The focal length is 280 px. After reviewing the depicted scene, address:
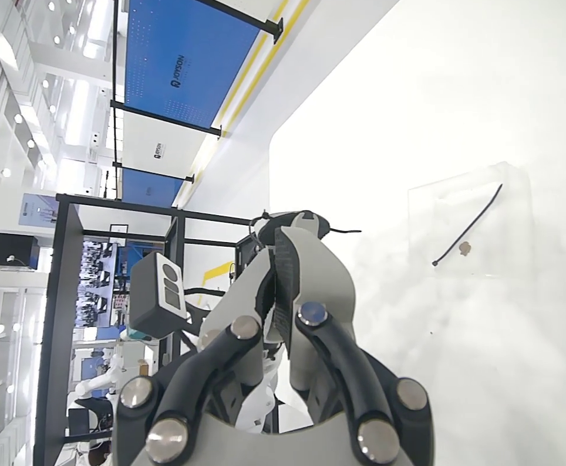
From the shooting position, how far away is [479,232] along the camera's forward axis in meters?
0.28

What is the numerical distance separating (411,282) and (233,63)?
285.1 cm

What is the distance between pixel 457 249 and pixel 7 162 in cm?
552.9

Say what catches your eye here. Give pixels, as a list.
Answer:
- clear sheet (447, 207)
- spare tie (468, 228)

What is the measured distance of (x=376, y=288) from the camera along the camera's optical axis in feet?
1.24

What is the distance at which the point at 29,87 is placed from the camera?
3.59 metres

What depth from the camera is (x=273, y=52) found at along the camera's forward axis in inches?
95.10

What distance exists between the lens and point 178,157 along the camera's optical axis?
3971 millimetres

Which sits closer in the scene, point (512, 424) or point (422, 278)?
point (512, 424)

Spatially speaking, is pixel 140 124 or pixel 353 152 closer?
pixel 353 152

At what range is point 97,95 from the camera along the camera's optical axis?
428.4 centimetres

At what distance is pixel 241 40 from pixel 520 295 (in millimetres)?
2777

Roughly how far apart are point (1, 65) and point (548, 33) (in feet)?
17.18

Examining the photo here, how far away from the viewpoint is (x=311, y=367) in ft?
0.28

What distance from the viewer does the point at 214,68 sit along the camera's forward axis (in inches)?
103.90

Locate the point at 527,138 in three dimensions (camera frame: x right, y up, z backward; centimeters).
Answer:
(22.1, 8.5, -24.6)

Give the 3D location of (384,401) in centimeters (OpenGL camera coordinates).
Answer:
(2.3, -4.0, -6.4)

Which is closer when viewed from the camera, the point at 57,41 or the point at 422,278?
the point at 422,278
